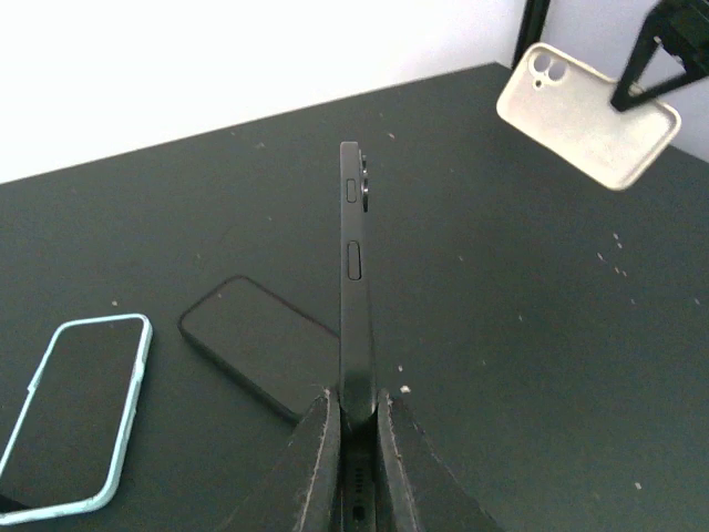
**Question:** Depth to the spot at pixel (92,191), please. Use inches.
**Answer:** approx. 20 inches

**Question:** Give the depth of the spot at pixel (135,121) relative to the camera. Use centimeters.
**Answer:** approx. 56 centimeters

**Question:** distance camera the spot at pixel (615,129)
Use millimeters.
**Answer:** approx. 383 millimeters

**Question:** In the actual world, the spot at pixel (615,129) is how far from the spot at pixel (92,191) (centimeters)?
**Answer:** approx. 56 centimeters

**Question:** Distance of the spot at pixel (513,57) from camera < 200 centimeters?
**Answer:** yes

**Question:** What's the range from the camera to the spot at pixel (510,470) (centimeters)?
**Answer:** approx. 28 centimeters

